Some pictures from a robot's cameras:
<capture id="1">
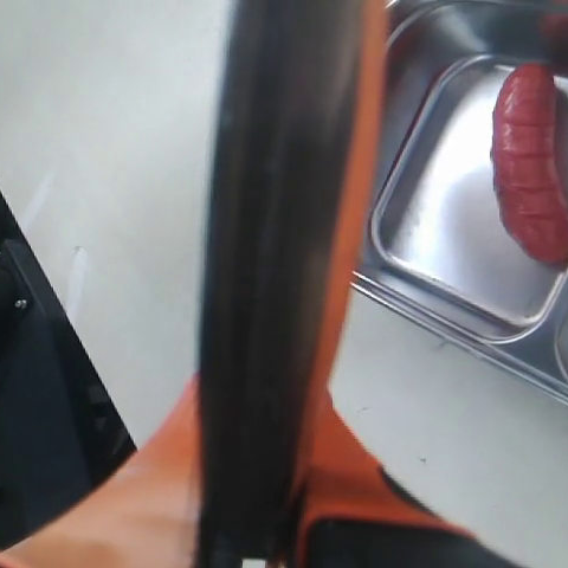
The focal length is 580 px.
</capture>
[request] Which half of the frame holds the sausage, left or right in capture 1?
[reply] right
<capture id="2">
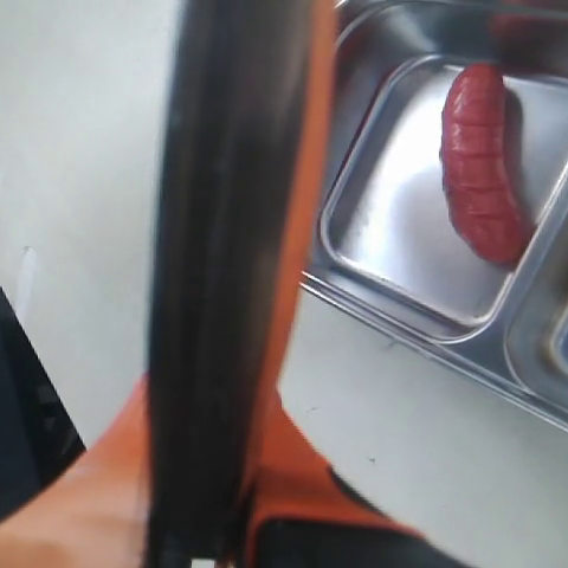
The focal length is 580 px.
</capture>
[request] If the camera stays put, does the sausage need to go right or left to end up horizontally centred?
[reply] left
